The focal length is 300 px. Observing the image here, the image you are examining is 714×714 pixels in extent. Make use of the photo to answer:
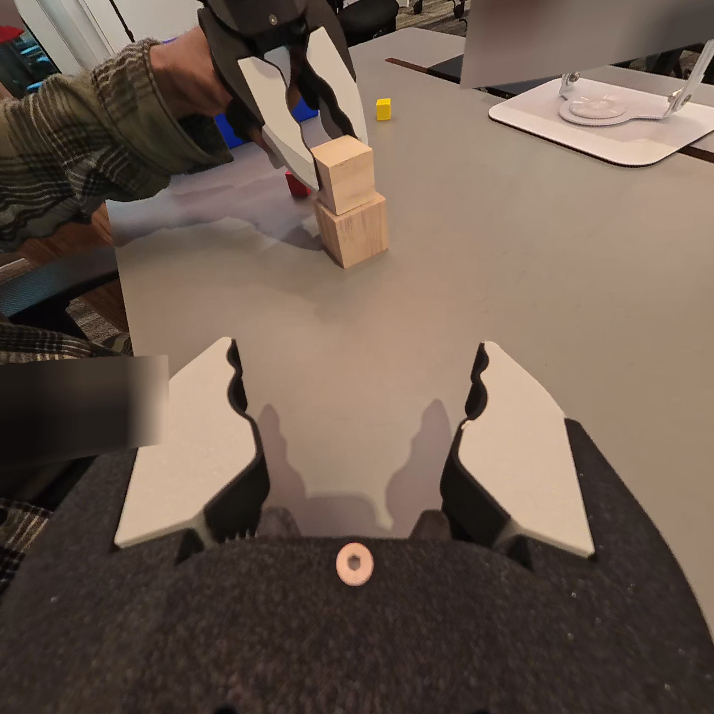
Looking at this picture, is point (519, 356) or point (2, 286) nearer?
point (519, 356)

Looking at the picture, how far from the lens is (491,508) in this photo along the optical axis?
2.45 inches

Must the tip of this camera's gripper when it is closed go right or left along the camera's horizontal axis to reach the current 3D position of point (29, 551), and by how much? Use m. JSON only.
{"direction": "left", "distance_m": 0.059}

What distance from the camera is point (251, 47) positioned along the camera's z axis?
8.55 inches

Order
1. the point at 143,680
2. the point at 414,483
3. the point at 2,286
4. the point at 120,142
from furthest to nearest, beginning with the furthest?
the point at 2,286 → the point at 120,142 → the point at 414,483 → the point at 143,680

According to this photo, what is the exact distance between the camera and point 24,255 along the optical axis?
2.189 ft

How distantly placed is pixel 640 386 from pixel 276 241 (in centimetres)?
33.8

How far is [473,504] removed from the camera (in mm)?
66

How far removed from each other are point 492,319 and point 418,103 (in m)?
0.445

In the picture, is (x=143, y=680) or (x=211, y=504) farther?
(x=211, y=504)

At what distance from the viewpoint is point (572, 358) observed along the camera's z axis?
0.211 m

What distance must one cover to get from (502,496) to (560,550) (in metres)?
0.012

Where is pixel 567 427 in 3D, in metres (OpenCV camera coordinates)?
(0.057, 0.019, 0.082)

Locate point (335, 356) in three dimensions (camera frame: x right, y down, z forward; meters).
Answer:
(-0.017, -0.001, 0.238)

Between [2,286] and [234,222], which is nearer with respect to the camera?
[234,222]

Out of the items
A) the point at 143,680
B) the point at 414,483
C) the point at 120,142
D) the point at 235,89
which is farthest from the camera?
the point at 120,142

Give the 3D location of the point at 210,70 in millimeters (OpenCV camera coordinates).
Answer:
(-115, -225, 235)

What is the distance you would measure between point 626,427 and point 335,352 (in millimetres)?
195

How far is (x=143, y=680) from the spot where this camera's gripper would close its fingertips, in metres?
0.120

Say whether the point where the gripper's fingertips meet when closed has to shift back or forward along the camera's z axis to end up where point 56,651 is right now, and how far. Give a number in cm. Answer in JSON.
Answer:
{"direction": "back", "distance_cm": 10.1}

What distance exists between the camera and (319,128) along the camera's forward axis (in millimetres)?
475

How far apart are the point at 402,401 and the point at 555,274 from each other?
6.88 inches

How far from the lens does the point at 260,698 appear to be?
3.7cm

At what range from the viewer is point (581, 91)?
413 mm

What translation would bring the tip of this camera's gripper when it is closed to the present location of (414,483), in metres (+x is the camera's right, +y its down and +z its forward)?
(0.034, 0.086, 0.037)

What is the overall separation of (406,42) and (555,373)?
32.99 inches

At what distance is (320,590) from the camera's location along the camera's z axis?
46 millimetres
